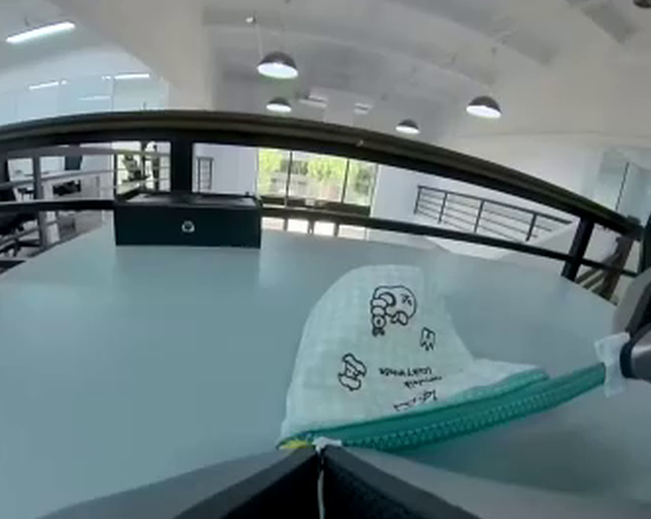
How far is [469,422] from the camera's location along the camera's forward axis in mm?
137

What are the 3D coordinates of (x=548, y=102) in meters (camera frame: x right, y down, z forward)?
(3.750, -2.798, 4.221)

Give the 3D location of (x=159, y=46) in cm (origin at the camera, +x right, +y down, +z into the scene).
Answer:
(-215.6, -293.3, 331.8)

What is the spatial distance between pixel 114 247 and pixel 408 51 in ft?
18.512

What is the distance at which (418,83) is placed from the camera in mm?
5140

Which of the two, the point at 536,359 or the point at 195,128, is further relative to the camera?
the point at 195,128

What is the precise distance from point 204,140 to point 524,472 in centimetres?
80.6

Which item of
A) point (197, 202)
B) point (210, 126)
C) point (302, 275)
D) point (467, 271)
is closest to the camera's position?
point (302, 275)

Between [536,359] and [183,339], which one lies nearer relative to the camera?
[183,339]

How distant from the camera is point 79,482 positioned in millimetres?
94

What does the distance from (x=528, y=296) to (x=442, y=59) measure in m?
5.572

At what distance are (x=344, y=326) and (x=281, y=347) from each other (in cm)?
7.1

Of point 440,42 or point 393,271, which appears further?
point 440,42

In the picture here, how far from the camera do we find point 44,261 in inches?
13.39

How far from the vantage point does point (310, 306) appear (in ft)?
1.064

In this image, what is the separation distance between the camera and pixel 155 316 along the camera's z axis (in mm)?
257

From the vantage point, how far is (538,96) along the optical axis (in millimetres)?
4362

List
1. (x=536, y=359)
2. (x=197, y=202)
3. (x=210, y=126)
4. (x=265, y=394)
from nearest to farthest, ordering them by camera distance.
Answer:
(x=265, y=394) → (x=536, y=359) → (x=197, y=202) → (x=210, y=126)

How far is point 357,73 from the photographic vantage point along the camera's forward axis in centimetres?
507.3

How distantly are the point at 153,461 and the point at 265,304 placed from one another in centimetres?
20.4

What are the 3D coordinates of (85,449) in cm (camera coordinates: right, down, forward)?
(-13.2, 9.9, 11.3)

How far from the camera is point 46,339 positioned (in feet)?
0.624

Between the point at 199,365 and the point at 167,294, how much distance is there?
133 millimetres
